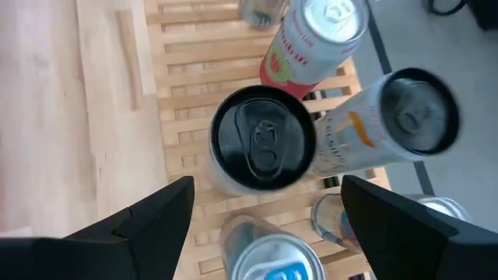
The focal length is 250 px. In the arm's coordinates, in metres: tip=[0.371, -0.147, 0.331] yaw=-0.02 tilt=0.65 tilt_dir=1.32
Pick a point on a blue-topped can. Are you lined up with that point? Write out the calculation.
Blue-topped can: pixel (268, 260)
Going straight down, the gripper lands at: (265, 186)
Error right in the image: about 0.008 m
Error up in the image: about -0.037 m
Image right, in the arm's axes = (cos(yaw), sin(yaw)) = (cos(-0.02), sin(-0.02)) = (1.000, -0.020)
Image up, in the arm's axes = (-sin(yaw), cos(yaw)) = (0.020, 1.000)
Move = error right * image right + error up * image up = 0.008 * (1.000, -0.020) + (-0.037) * (0.020, 1.000) = (0.007, -0.037) m
Target = tip + move = (0.371, -0.147) + (0.007, -0.037) = (0.378, -0.184) m
Length of the move = sqrt(0.007^2 + (-0.037)^2) = 0.038 m
Lined up (within 0.02 m)? 0.038 >= 0.02, so no
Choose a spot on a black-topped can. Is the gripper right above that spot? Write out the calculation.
Black-topped can: pixel (264, 148)
Going straight down, the gripper lands at: (265, 186)
Error right in the image: about 0.000 m
Error up in the image: about 0.019 m
Image right, in the arm's axes = (cos(yaw), sin(yaw)) = (cos(-0.02), sin(-0.02)) = (1.000, -0.020)
Image up, in the arm's axes = (-sin(yaw), cos(yaw)) = (0.020, 1.000)
Move = error right * image right + error up * image up = 0.000 * (1.000, -0.020) + 0.019 * (0.020, 1.000) = (0.000, 0.019) m
Target = tip + move = (0.371, -0.147) + (0.000, 0.019) = (0.371, -0.128) m
Length of the move = sqrt(0.000^2 + 0.019^2) = 0.019 m
Lined up (within 0.02 m)? 0.019 < 0.02, so yes
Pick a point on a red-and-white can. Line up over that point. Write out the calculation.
Red-and-white can: pixel (318, 33)
Going straight down, the gripper lands at: (265, 186)
Error right in the image: about 0.051 m
Error up in the image: about 0.117 m
Image right, in the arm's axes = (cos(yaw), sin(yaw)) = (cos(-0.02), sin(-0.02)) = (1.000, -0.020)
Image up, in the arm's axes = (-sin(yaw), cos(yaw)) = (0.020, 1.000)
Move = error right * image right + error up * image up = 0.051 * (1.000, -0.020) + 0.117 * (0.020, 1.000) = (0.053, 0.116) m
Target = tip + move = (0.371, -0.147) + (0.053, 0.116) = (0.424, -0.031) m
Length of the move = sqrt(0.053^2 + 0.116^2) = 0.128 m
Already lined up (within 0.02 m)? 0.128 >= 0.02, so no
